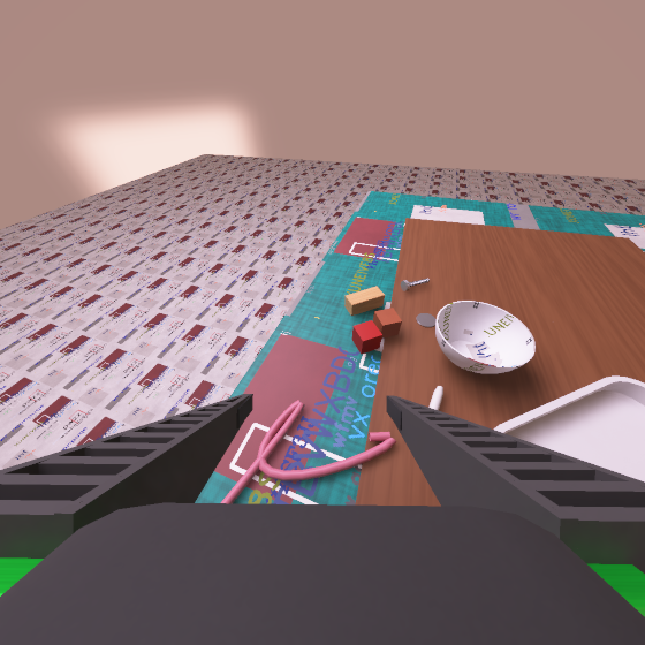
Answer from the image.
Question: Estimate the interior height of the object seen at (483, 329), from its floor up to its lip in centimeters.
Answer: 3.7

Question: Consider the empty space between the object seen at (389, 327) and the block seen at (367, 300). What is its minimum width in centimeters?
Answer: 2.3

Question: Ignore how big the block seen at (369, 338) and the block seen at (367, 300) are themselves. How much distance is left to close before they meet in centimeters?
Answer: 3.3

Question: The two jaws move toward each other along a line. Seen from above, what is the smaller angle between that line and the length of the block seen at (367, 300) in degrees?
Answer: 23

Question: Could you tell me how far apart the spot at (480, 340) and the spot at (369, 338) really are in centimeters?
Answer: 11.9

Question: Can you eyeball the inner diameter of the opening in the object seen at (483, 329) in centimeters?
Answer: 7.7

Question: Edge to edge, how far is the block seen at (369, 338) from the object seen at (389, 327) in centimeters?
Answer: 0.7

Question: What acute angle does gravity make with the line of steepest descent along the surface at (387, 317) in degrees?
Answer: 89

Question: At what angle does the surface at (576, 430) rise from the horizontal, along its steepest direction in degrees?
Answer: 0

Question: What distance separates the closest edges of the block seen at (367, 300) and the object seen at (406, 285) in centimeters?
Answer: 3.9

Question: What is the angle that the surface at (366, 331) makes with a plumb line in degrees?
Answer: 90

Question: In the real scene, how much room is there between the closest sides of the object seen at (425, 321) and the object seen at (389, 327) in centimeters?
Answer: 3.0

